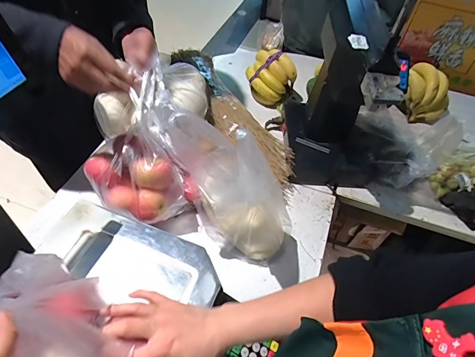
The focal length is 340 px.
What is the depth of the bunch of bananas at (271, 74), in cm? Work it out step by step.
Edges: (287, 55), (255, 99)
Real span ≈ 16.7 cm
Apparent span = √((287 − 255)² + (99 − 55)²) = 54 px
Distance from the camera = focal length × real span / apparent span = 340 × 16.7 / 54 = 105.1 cm
